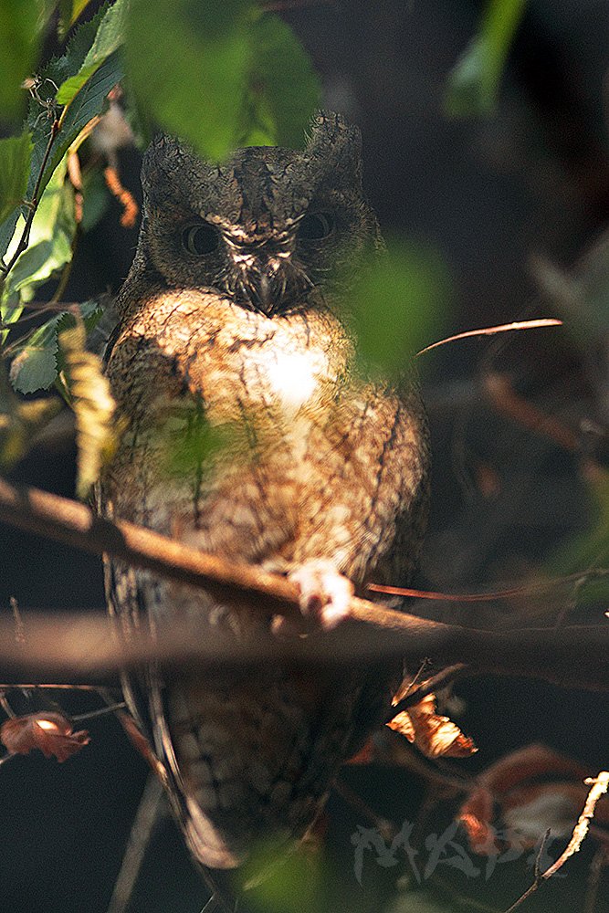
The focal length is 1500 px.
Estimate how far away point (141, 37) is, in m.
0.252
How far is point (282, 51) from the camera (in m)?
0.282
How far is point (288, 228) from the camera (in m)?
0.394
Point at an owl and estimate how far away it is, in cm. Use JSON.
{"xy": [259, 469], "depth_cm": 38.7}
